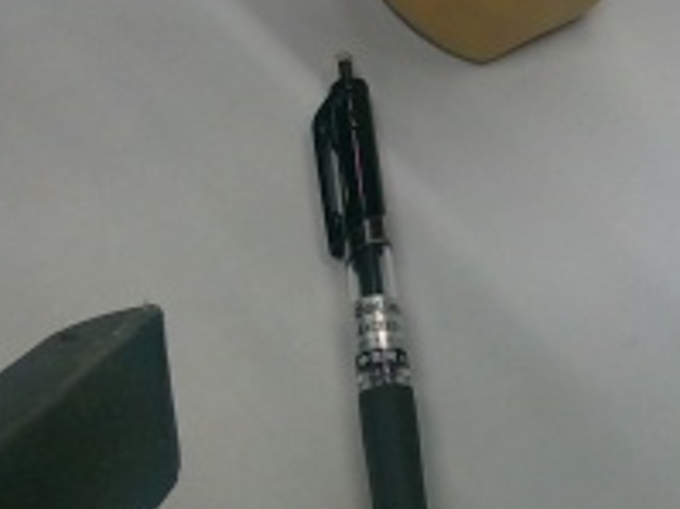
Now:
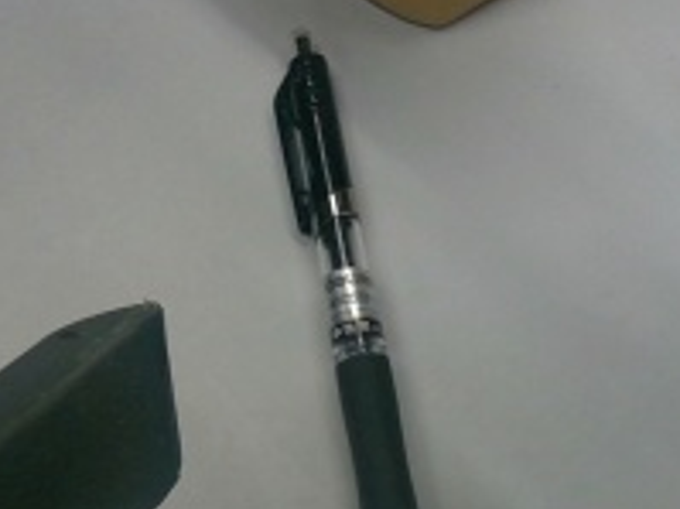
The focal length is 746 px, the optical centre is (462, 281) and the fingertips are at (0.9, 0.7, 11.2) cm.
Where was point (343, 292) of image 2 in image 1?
[372, 319]
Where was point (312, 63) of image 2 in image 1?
[354, 87]
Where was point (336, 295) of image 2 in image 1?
[365, 322]
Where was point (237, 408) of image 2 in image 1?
[254, 428]
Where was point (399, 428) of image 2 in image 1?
[419, 462]
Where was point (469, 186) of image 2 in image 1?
[501, 222]
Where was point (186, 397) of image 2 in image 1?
[198, 410]
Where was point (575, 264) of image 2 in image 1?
[601, 307]
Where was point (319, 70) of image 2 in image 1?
[360, 94]
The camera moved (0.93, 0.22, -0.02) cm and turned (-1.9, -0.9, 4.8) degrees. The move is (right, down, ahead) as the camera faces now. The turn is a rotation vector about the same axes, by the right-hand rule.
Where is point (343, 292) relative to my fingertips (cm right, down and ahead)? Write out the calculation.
Same point in image 1: (372, 319)
Lens distortion: small
Without the rotation = (372, 319) rotated by (1.9, 0.9, -4.8) degrees = (386, 301)
Disparity in x = 386 − 343 = 43 px
Pixels from centre = 386 − 462 = -76 px
Depth = (focal length × move right − pixels from centre × move ahead) ÷ disparity = (746 × 0.93 − (-76) × (-0.02)) ÷ 43 = (693.78 − 1.52) ÷ 43 = 692.26 ÷ 43 = 16.1 cm
Right of the camera = (x − centre x) × depth ÷ focal length = (343 − 462) × 16.1 ÷ 746 = -2.6 cm
Down from the camera = (y − centre y) × depth ÷ focal length = (292 − 281) × 16.1 ÷ 746 = 0.2 cm
From the fingertips = (right, down, depth) − fingertips = (-2.6, 0.2, 16.1) − (0.9, 0.7, 11.2) = (-3.5, -0.5, 4.9) cm
Between the fingers? no
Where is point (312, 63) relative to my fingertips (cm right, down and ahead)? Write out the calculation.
Same point in image 1: (354, 87)
Lens distortion: small
Without the rotation = (354, 87) rotated by (1.9, 0.9, -4.8) degrees = (348, 70)
Disparity in x = 348 − 312 = 36 px
Pixels from centre = 348 − 462 = -114 px
Depth = (focal length × move right − pixels from centre × move ahead) ÷ disparity = (746 × 0.93 − (-114) × (-0.02)) ÷ 36 = (693.78 − 2.28) ÷ 36 = 691.5 ÷ 36 = 19.2 cm
Right of the camera = (x − centre x) × depth ÷ focal length = (312 − 462) × 19.2 ÷ 746 = -3.9 cm
Down from the camera = (y − centre y) × depth ÷ focal length = (63 − 281) × 19.2 ÷ 746 = -5.6 cm
From the fingertips = (right, down, depth) − fingertips = (-3.9, -5.6, 19.2) − (0.9, 0.7, 11.2) = (-4.8, -6.3, 8.0) cm
Between the fingers? no
